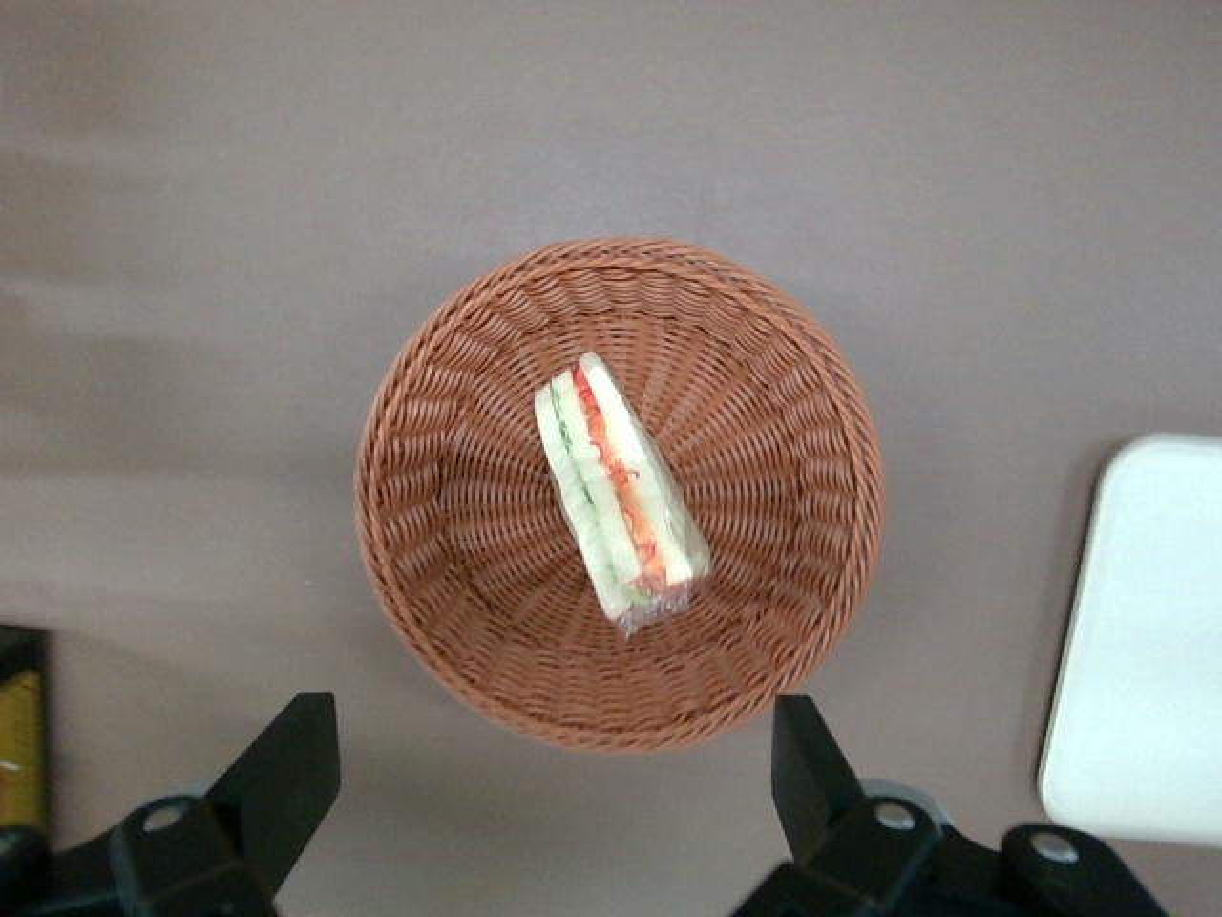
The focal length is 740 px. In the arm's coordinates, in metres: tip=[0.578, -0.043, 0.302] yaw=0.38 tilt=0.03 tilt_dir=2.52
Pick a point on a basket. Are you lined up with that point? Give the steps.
Basket: at (440, 554)
Where the gripper would land: (595, 519)
Error right in the image ~ -0.099 m
Error up in the image ~ -0.041 m
Image right, in the arm's axes = (cos(yaw), sin(yaw)) = (cos(0.38), sin(0.38)) = (0.929, 0.371)
Image up, in the arm's axes = (-sin(yaw), cos(yaw)) = (-0.371, 0.929)
Move = error right * image right + error up * image up = -0.099 * (0.929, 0.371) + (-0.041) * (-0.371, 0.929) = (-0.077, -0.075) m
Target = tip + move = (0.578, -0.043) + (-0.077, -0.075) = (0.501, -0.118) m
Distance to move = sqrt((-0.077)**2 + (-0.075)**2) = 0.107 m
Lined up (within 0.02 m)? 0.107 >= 0.02, so no
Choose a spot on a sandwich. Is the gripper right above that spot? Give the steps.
Sandwich: at (615, 491)
Where the gripper would land: (595, 519)
Error right in the image ~ 0.010 m
Error up in the image ~ 0.012 m
Image right, in the arm's axes = (cos(yaw), sin(yaw)) = (cos(0.38), sin(0.38)) = (0.929, 0.371)
Image up, in the arm's axes = (-sin(yaw), cos(yaw)) = (-0.371, 0.929)
Move = error right * image right + error up * image up = 0.010 * (0.929, 0.371) + 0.012 * (-0.371, 0.929) = (0.005, 0.015) m
Target = tip + move = (0.578, -0.043) + (0.005, 0.015) = (0.583, -0.028) m
Distance to move = sqrt(0.005**2 + 0.015**2) = 0.016 m
Lined up (within 0.02 m)? 0.016 < 0.02, so yes
